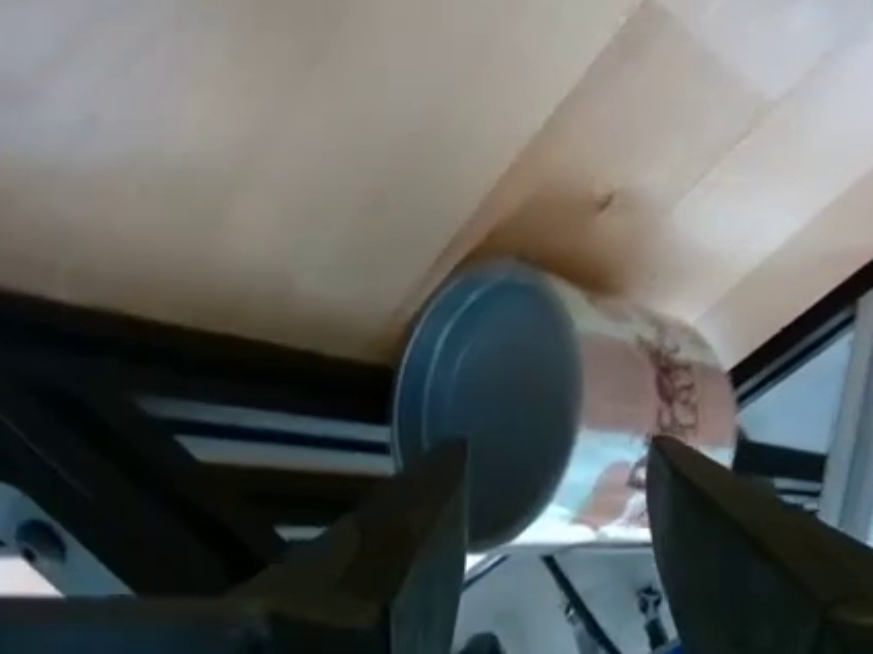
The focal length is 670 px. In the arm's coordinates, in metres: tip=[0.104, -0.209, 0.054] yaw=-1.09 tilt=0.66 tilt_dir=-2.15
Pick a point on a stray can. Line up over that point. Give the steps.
Stray can: pixel (554, 376)
Where the gripper would land: (437, 220)
Gap right in the image ≈ 0.013 m
Gap up in the image ≈ -0.018 m
Image right, in the arm's axes = (cos(yaw), sin(yaw)) = (cos(-1.09), sin(-1.09)) = (0.462, -0.887)
Image up, in the arm's axes = (-sin(yaw), cos(yaw)) = (0.887, 0.462)
Move = gap right × image right + gap up × image up = 0.013 × (0.462, -0.887) + (-0.018) × (0.887, 0.462) = (-0.010, -0.020) m
New position = tip + move = (0.104, -0.209) + (-0.010, -0.020) = (0.094, -0.229) m
Distance to move = √((-0.010)² + (-0.020)²) = 0.022 m
Lined up already (within 0.02 m)? 0.022 ≥ 0.02, so no
